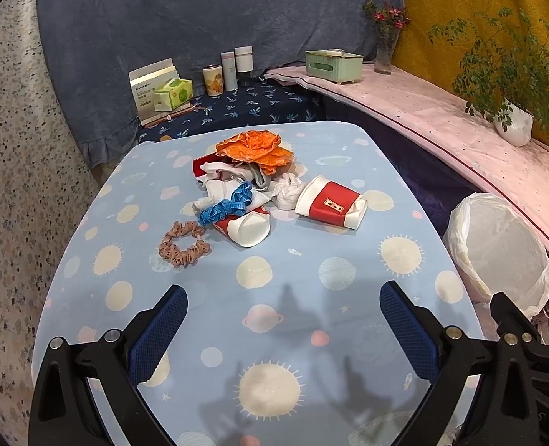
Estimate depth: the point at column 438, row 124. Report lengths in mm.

500 mm

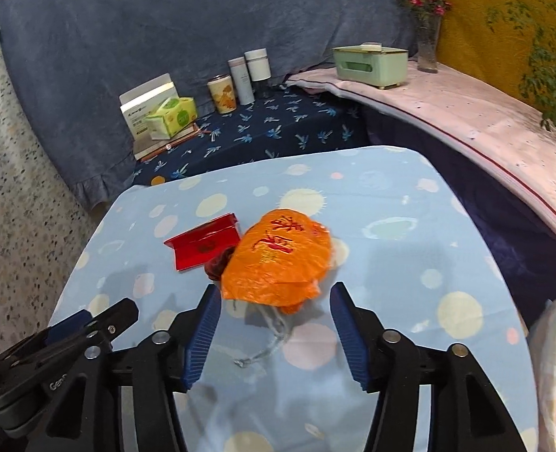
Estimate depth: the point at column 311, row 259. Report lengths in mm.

200 mm

